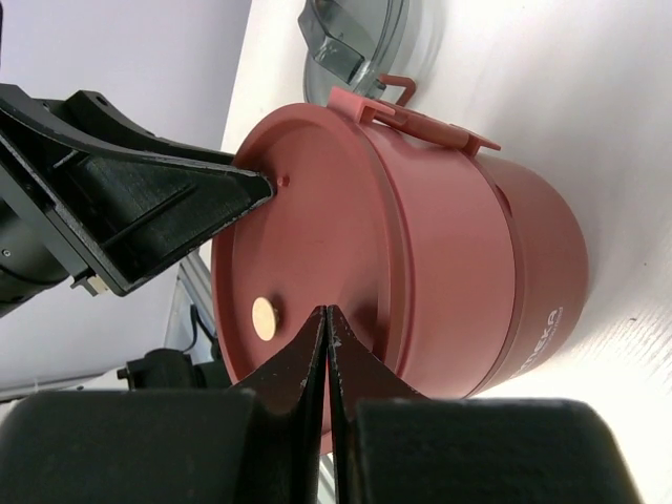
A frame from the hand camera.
Query: How far from the camera would you say the surface at (163,251) is? Report lengths in metres.
Result: about 0.197m
Query: How far from the camera would you say the surface at (500,124) is? Report lengths in metres.
Result: about 0.274m
Query: How far from the camera would you say the surface at (542,386) is? Report lengths in metres.
Result: about 0.255m
Query: How far from the camera would you say the surface at (196,300) is? Report lengths in metres.
Result: about 0.706m
Query: How far from the camera would you say the surface at (410,38) is? Report lengths in metres.
Result: about 0.336m
Query: How far from the camera would you say the surface at (128,200) is? Report lengths in metres.
Result: about 0.189m
Query: Depth to the surface at (168,354), please. Report lengths in metres.
Result: about 0.488m
